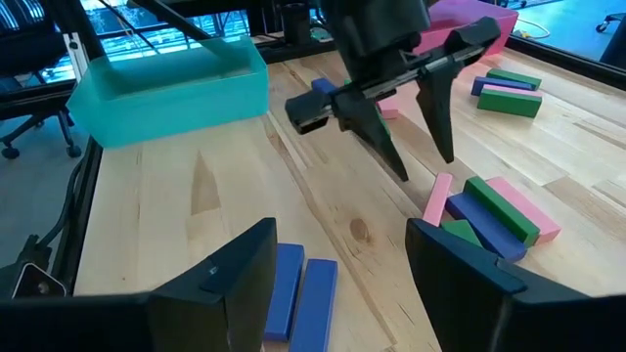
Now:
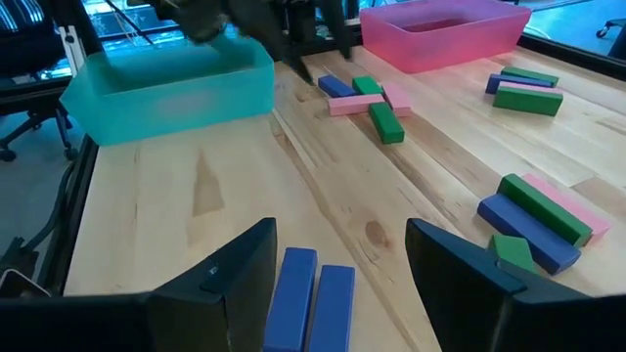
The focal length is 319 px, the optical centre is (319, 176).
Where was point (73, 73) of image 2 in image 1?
[77, 77]
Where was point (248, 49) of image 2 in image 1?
[245, 52]
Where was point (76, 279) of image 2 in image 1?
[86, 273]
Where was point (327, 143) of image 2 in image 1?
[317, 144]
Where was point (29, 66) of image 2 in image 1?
[31, 66]
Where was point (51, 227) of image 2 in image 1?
[61, 225]
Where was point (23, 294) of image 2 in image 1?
[40, 285]
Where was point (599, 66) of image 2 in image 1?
[582, 69]
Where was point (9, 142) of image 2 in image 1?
[12, 140]
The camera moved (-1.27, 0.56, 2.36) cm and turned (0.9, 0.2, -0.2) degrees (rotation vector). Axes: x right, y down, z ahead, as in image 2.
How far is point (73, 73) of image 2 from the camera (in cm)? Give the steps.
In image 1: (77, 77)
Lens distortion: small
Without the rotation = (77, 77) rotated by (-0.9, -0.2, 0.2) degrees = (77, 81)
Shift in y = 81 - 73 = 8 px, too small to triangulate
Depth ≈ 45.6 cm
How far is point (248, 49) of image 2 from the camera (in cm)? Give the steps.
In image 1: (245, 52)
Lens distortion: small
Without the rotation = (245, 52) rotated by (-0.9, -0.2, 0.2) degrees = (245, 57)
Shift in y = 57 - 49 = 8 px, too small to triangulate
Depth ≈ 53.4 cm
